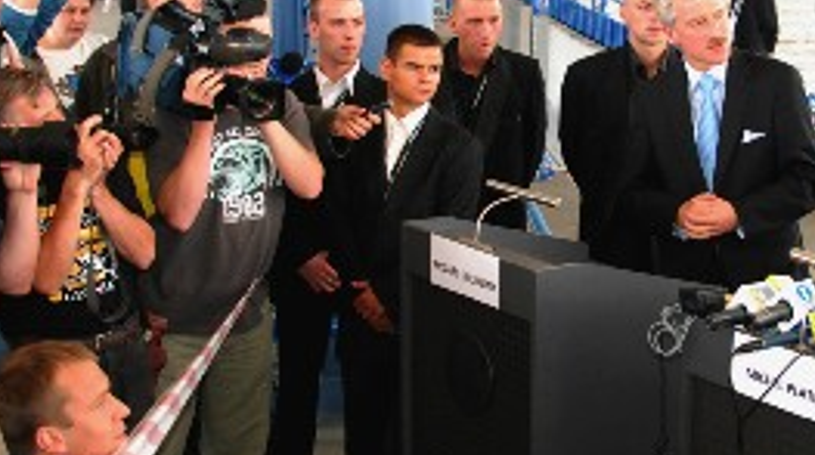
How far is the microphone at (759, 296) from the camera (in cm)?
244.7
